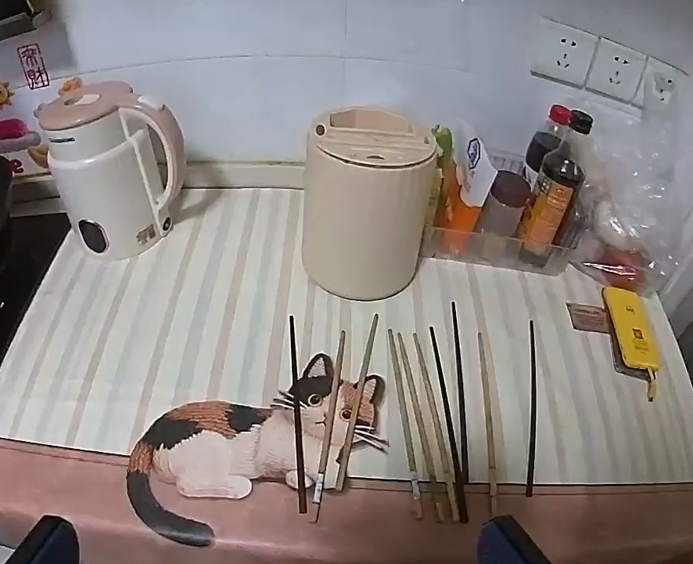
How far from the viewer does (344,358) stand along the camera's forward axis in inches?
21.25

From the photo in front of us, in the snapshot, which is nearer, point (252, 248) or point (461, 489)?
point (461, 489)

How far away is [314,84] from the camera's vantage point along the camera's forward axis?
641mm

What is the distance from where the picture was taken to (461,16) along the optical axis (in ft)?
1.822

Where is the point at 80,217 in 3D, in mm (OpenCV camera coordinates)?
(-349, -101, 572)

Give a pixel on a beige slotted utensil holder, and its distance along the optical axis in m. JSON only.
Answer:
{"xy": [368, 207], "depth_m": 0.498}

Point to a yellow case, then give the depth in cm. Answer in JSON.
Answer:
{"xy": [634, 334], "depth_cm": 58.4}

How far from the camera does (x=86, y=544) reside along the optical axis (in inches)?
16.15

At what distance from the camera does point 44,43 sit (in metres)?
0.541

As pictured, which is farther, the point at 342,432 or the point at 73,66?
the point at 73,66

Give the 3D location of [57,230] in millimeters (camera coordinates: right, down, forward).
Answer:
(-452, -101, 665)

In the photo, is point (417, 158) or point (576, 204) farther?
point (576, 204)

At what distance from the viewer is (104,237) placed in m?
0.595

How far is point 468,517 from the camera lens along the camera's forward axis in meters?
0.424

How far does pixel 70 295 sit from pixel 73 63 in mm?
352

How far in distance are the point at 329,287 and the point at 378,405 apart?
166 millimetres

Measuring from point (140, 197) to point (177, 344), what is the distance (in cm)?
21.1

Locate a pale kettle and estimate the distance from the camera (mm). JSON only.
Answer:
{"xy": [116, 182], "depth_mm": 551}

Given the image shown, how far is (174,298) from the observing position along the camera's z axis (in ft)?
1.906

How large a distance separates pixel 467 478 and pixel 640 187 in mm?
478
